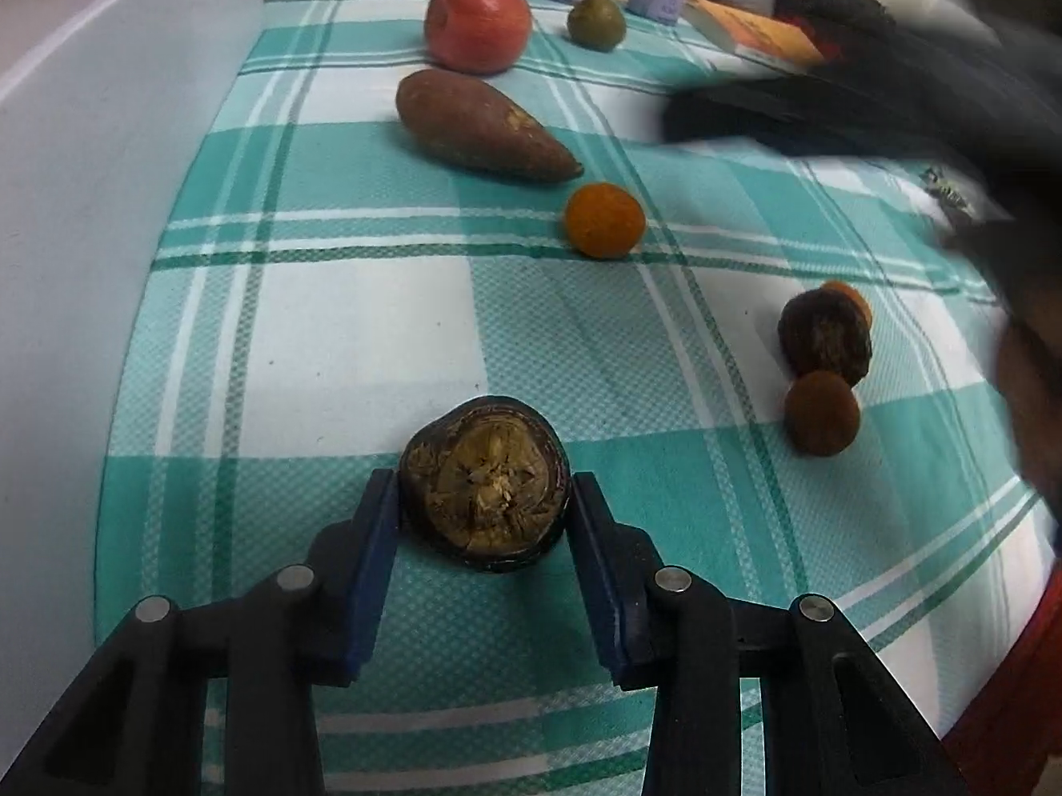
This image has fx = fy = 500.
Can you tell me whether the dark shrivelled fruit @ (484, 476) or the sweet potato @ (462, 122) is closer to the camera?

The dark shrivelled fruit.

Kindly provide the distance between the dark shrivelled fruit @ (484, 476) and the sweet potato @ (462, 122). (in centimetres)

About 15.4 centimeters.

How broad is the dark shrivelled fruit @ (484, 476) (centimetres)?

About 4.0 centimeters.

